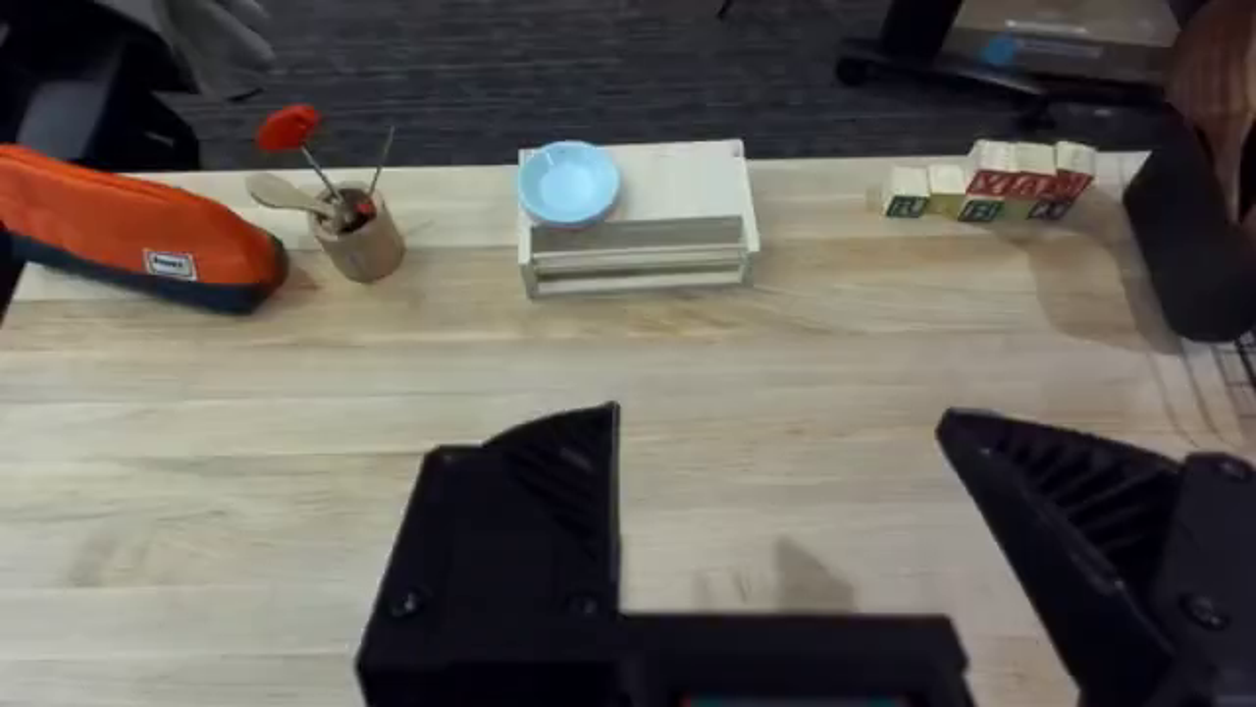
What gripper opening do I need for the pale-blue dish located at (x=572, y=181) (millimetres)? 79 millimetres
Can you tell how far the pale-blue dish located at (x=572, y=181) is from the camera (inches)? 22.1 inches
